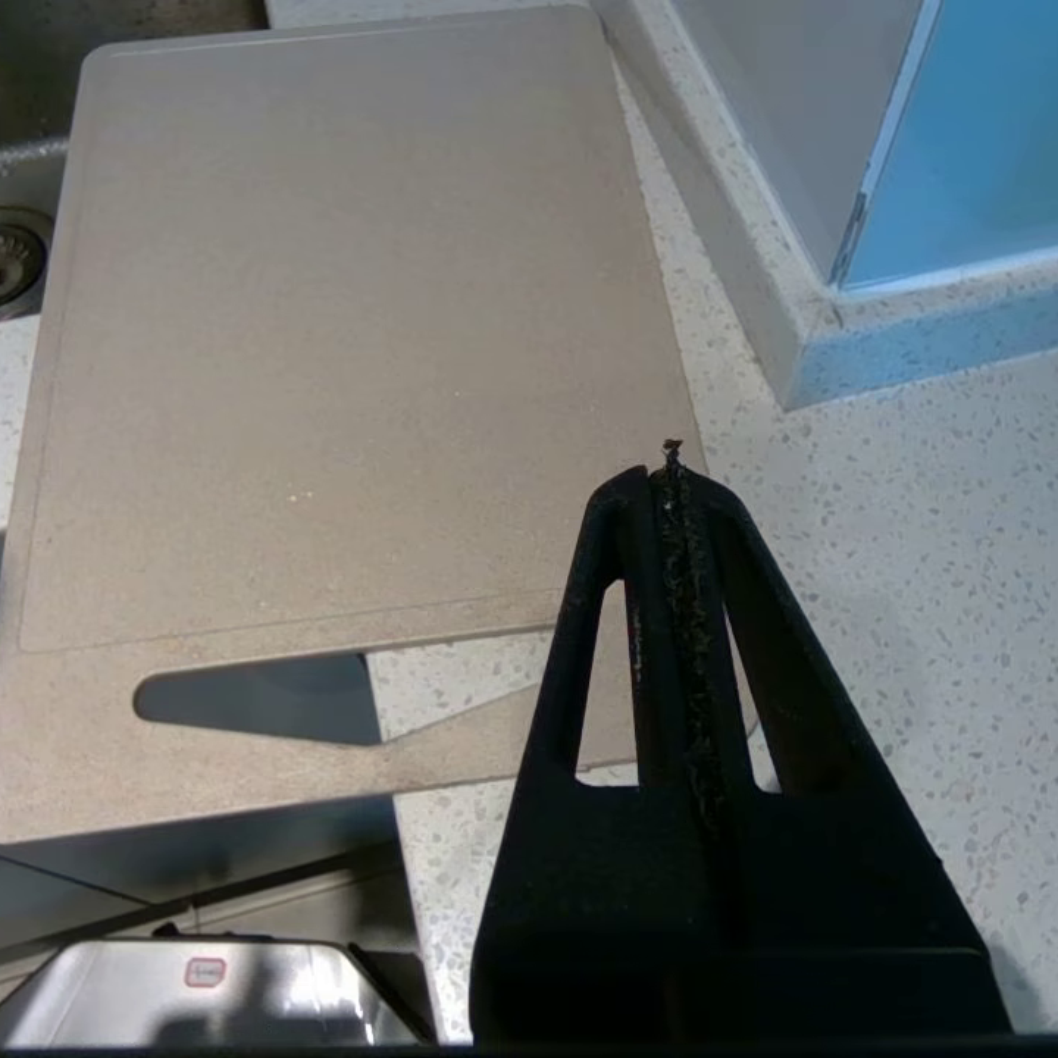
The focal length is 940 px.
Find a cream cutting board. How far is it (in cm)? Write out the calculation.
Location: (356, 362)
Endpoints: (21, 446), (686, 391)
Span in pixels = sqrt((686 - 21)**2 + (446 - 391)**2) = 667 px
Actual span ~ 25.0 cm
Distance = focal length * actual span / span in pixels = 940 * 25.0 / 667 = 35.2 cm
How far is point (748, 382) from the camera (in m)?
0.354
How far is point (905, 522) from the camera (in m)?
0.325
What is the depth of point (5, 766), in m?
0.292
